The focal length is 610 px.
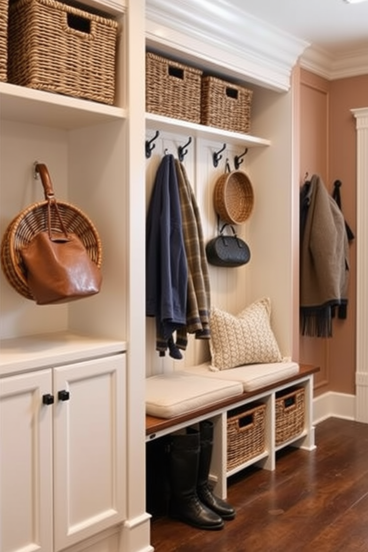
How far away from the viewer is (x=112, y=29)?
2.30 metres

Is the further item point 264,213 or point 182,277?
point 264,213

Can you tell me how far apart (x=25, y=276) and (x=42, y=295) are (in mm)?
130

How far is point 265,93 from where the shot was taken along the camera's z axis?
3744 millimetres

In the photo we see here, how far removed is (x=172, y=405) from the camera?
2641 millimetres

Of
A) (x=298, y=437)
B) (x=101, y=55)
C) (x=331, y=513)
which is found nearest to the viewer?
(x=101, y=55)

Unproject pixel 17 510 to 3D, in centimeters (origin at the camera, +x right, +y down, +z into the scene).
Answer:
(-55, 77, 201)

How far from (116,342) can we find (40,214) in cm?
57

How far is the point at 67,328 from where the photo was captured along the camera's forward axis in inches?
104

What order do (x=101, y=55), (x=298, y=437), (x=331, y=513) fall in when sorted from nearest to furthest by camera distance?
(x=101, y=55) → (x=331, y=513) → (x=298, y=437)

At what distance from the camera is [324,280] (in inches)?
152

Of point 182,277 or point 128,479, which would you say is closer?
point 128,479

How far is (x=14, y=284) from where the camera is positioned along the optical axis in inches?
88.7

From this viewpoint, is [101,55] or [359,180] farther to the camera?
[359,180]

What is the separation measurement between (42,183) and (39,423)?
3.12ft

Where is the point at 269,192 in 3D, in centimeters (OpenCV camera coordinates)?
(53, -51, 375)

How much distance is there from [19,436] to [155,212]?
134cm

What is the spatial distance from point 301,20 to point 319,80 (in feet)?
2.73

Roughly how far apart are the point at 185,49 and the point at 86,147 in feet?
2.59

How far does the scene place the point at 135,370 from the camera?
2.40 m

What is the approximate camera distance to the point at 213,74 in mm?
3373

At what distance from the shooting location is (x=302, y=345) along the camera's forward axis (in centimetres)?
413

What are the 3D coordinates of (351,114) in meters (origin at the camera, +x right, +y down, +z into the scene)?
(1.15, -1.11, 4.22)
